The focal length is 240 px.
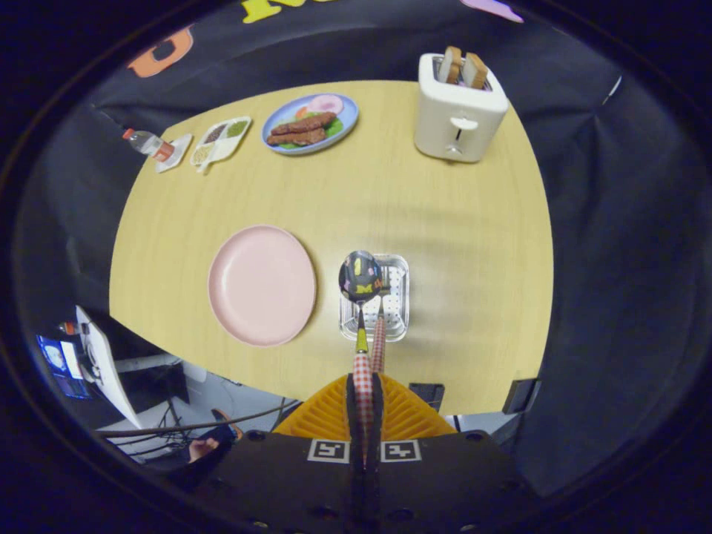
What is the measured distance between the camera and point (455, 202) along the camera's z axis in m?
0.360

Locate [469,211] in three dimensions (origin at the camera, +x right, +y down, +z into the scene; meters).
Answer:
(0.186, -0.108, 0.354)

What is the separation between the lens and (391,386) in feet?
0.385

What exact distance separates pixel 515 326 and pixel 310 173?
466 mm

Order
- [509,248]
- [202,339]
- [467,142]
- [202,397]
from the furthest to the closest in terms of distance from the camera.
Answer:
[202,397] > [202,339] > [509,248] > [467,142]

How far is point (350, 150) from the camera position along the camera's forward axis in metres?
0.397

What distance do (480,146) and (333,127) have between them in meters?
0.278

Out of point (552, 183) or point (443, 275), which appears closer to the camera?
point (443, 275)

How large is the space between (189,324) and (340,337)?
1.049 ft

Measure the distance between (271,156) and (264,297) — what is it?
0.319 metres

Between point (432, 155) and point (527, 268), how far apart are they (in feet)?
0.913

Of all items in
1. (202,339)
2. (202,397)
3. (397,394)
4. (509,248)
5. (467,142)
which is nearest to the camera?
(397,394)

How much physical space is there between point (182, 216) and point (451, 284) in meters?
0.576

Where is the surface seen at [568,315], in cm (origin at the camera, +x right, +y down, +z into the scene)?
(52.7, 13.7, 40.2)

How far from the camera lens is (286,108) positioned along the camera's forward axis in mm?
404

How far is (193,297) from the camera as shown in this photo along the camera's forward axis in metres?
0.394

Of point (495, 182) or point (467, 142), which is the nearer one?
point (467, 142)

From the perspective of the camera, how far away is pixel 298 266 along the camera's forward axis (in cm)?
36.9

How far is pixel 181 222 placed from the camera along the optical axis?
16.85 inches

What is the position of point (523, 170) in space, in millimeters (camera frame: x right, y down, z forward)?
(329, -223, 347)

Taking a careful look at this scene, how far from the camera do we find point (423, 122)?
282mm

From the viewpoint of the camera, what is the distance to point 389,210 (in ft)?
1.218

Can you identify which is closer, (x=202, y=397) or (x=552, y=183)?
(x=552, y=183)
